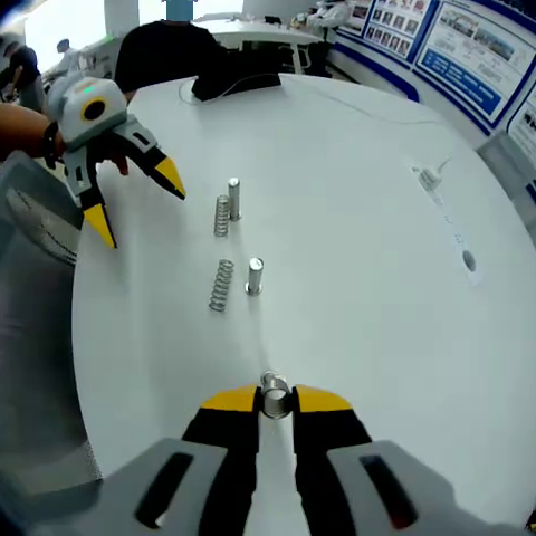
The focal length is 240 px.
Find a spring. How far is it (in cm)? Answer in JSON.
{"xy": [225, 273], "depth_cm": 24.0}
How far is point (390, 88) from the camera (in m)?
1.885
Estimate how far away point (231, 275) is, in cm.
24.2
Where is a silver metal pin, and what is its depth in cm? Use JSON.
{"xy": [252, 287], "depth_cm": 22.5}
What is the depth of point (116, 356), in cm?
19.1
